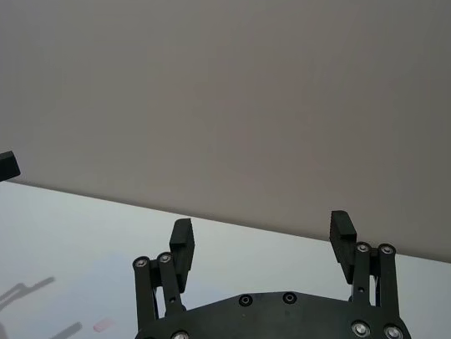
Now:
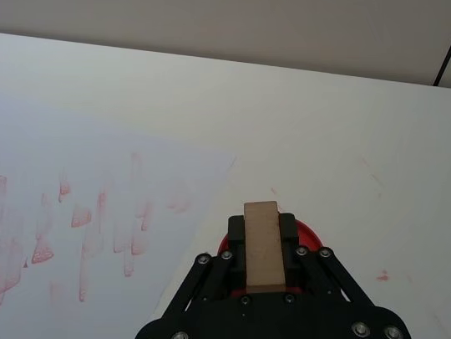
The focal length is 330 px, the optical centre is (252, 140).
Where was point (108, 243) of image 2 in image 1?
out of view
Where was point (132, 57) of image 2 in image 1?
[230, 231]
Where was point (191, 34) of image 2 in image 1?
[275, 215]
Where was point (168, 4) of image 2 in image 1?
[261, 194]
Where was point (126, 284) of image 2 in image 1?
out of view
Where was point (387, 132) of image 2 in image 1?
[443, 313]
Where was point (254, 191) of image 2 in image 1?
out of view
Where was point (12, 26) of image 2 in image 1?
[134, 197]
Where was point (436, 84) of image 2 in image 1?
out of view
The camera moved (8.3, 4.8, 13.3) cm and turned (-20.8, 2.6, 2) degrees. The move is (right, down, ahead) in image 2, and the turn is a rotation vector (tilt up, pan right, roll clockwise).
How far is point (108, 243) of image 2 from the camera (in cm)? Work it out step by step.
Match in image 1: out of view, so can't triangulate
Depth by eye ≈ 21.3 cm
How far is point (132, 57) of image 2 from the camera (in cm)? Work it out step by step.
Match in image 1: (230, 231)
Lens distortion: small
Corrected for the turn = (230, 231) rotated by (20.8, -2.6, -2) degrees = (217, 110)
Disparity in x = 217 - 132 = 85 px
Pixels from centre = 217 - 252 = -35 px
Depth = (focal length * move right - pixels from centre * move ahead) / disparity = (330 * 8.3 - (-35) * 13.3) / 85 = (2739 - (-465.5)) / 85 = 3204.5 / 85 = 37.7 cm
